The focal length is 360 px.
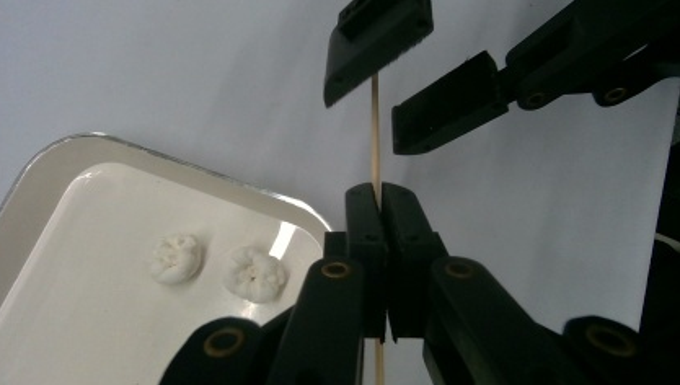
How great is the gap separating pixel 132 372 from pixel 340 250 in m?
0.129

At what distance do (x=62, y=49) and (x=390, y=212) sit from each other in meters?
0.211

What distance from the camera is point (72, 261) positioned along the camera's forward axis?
16.2 centimetres

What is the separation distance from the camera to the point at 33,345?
0.155m

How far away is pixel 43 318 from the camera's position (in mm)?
157

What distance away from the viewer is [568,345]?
0.055m

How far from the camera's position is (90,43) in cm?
19.2

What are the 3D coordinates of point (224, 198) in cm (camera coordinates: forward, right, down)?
(16.6, -5.4, 0.3)

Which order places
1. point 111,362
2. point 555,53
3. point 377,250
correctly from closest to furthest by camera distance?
point 377,250 → point 555,53 → point 111,362

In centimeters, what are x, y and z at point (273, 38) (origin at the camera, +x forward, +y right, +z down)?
(19.0, -3.6, -8.3)

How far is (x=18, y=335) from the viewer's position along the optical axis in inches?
6.13

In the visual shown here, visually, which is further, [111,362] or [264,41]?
[264,41]

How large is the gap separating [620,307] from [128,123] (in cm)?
24.9

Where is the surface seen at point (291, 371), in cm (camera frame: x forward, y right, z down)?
(4.7, -0.7, 2.4)

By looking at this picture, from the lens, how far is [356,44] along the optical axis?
0.096 m

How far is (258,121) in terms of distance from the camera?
179mm

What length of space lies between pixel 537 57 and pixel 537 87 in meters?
0.011

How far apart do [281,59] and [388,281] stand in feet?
0.478

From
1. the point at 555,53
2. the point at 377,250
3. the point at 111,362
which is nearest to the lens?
the point at 377,250

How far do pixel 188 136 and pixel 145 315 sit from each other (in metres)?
0.086

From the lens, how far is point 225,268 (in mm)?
160

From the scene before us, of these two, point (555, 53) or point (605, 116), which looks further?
point (605, 116)

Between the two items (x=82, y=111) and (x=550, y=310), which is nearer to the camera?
(x=550, y=310)
